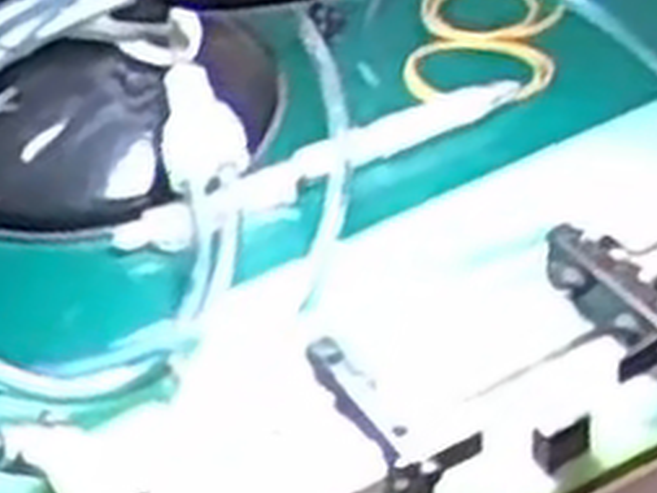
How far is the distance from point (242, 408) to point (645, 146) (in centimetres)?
17.8

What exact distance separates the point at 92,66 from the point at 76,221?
0.053 m

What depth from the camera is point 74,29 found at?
571mm

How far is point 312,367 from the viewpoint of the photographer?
50.8 cm

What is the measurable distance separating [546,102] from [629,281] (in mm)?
133

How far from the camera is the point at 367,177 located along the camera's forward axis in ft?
2.020

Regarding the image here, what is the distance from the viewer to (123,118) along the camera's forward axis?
61.3 cm

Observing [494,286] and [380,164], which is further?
[380,164]

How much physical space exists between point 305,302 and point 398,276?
3.4 cm

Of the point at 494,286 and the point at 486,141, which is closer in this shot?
the point at 494,286

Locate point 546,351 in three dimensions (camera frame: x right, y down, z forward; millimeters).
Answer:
(62, 30, 531)

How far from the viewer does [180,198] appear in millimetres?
584

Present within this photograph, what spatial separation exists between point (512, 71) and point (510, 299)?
144mm

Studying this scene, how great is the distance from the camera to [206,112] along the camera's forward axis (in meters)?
0.583

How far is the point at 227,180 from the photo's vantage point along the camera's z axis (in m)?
0.587

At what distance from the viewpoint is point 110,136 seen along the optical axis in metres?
0.618

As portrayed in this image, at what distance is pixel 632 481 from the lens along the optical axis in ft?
1.666

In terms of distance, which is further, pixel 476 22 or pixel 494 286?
pixel 476 22

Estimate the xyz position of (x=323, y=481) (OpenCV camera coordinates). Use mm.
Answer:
(-1, 61, 476)

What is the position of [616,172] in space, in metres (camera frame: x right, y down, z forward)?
(0.090, -0.023, 0.586)
